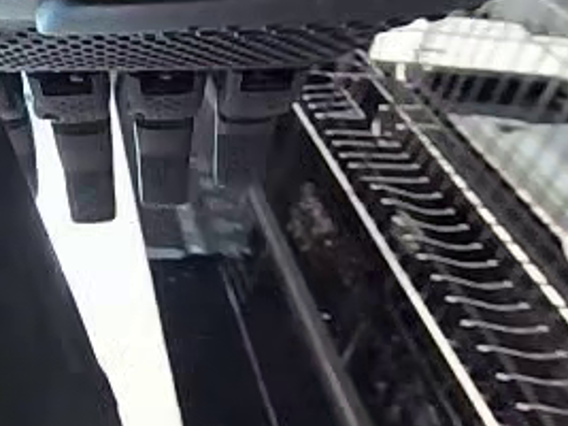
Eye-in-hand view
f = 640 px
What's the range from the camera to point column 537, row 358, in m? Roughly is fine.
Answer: 0.44 meters.
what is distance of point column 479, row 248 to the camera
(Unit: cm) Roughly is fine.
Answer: 50 centimeters.
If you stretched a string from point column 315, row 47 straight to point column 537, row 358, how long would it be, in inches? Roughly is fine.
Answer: 16 inches.
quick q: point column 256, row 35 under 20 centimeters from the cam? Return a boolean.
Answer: True
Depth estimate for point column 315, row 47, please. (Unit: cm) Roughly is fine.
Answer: 9 centimeters.
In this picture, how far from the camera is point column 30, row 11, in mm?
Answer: 61 millimeters.
